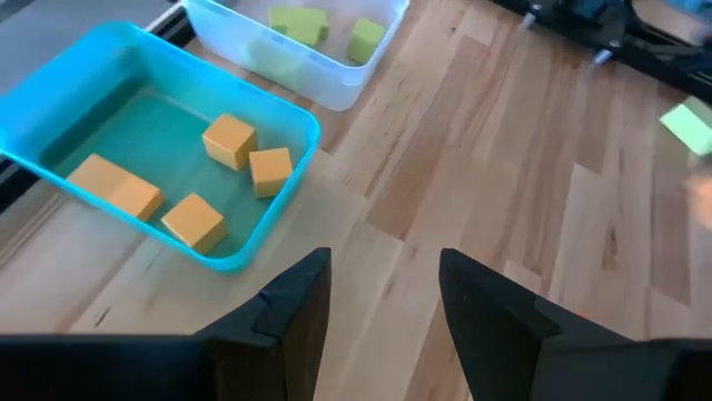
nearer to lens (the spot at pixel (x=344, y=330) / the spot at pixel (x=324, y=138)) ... The spot at pixel (x=344, y=330).
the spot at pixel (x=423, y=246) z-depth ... 31cm.
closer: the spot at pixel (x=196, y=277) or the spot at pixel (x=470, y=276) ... The spot at pixel (x=470, y=276).
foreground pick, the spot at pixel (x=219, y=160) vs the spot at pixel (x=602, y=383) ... The spot at pixel (x=602, y=383).
